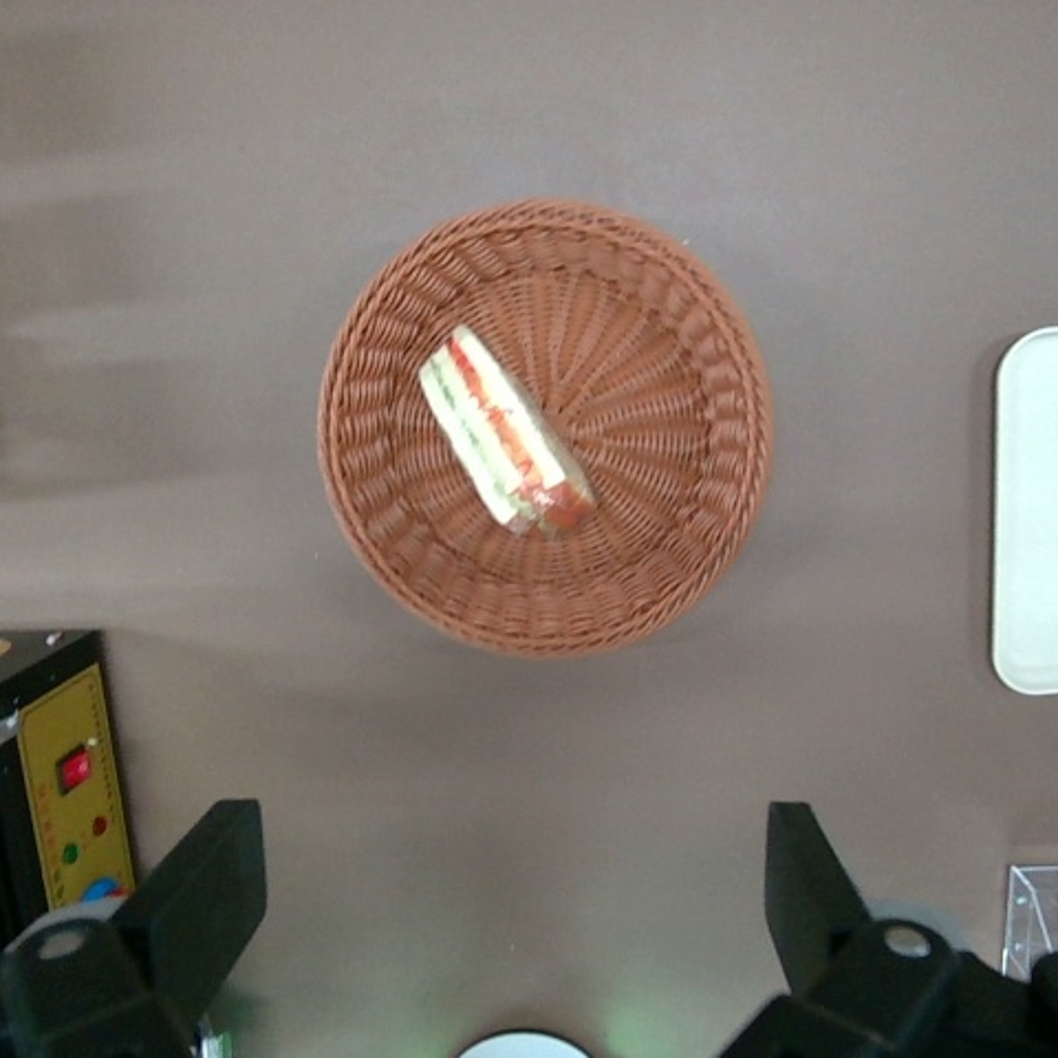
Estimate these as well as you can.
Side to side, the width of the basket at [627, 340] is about 28.9 cm.
